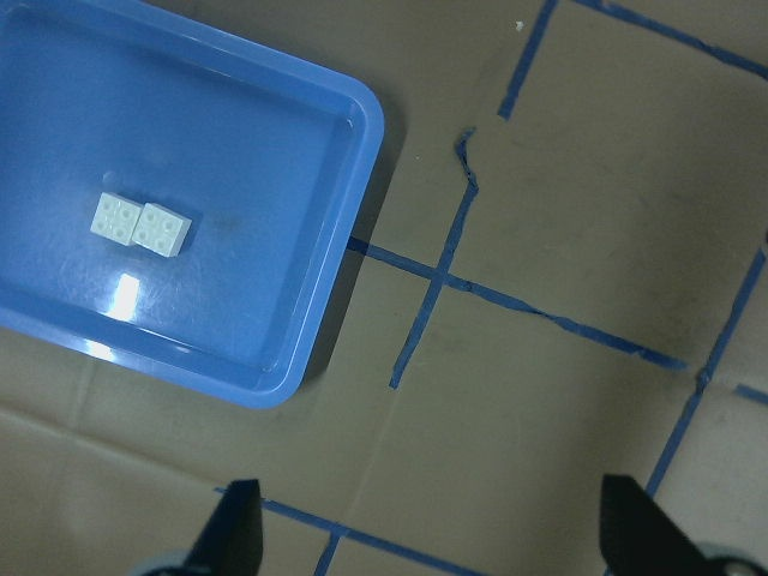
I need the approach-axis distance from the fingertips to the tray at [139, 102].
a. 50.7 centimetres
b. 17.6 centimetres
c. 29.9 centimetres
c
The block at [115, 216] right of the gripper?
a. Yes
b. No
b
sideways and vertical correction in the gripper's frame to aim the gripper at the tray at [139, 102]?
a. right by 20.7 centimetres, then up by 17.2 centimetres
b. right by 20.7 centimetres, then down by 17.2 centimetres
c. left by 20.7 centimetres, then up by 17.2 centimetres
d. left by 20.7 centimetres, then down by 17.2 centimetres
c
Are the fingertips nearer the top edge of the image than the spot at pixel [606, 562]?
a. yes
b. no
a
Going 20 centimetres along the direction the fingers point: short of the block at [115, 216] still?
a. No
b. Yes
b
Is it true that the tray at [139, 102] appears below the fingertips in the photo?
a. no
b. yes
a
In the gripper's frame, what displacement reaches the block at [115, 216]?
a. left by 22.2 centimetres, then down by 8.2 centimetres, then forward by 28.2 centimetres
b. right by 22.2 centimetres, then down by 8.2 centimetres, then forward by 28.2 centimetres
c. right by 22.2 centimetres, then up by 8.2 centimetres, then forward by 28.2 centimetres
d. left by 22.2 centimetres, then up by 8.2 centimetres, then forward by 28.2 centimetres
d
